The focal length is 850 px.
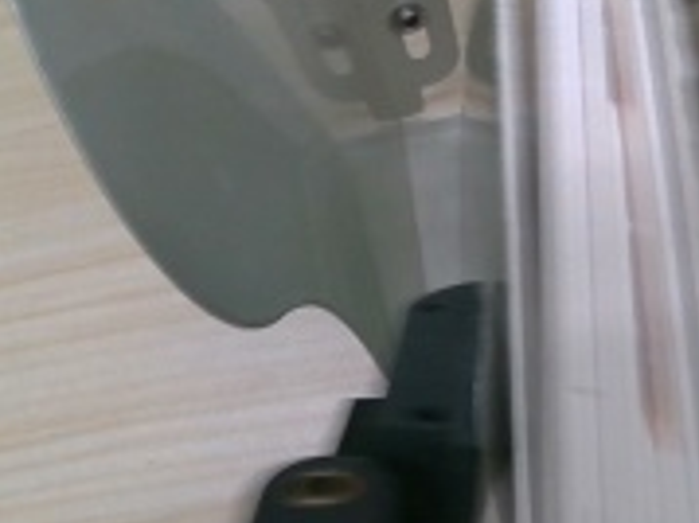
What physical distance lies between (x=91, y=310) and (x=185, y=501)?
0.069 metres

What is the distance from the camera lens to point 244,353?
0.237 meters

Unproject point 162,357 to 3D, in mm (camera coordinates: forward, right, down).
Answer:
(243, -50, 27)

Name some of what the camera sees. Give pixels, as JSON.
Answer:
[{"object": "thin white book", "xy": [618, 294]}]

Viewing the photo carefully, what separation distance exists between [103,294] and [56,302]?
0.014 meters

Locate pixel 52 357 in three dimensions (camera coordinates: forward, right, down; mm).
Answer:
(253, -81, 27)

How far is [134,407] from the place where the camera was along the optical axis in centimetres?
23.7

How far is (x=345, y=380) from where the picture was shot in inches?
8.80

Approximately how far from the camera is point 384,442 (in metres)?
0.080

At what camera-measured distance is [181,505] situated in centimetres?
21.8

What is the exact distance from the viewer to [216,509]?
21.4 cm

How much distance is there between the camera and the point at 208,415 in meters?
0.229

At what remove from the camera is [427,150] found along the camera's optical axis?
24.0 cm
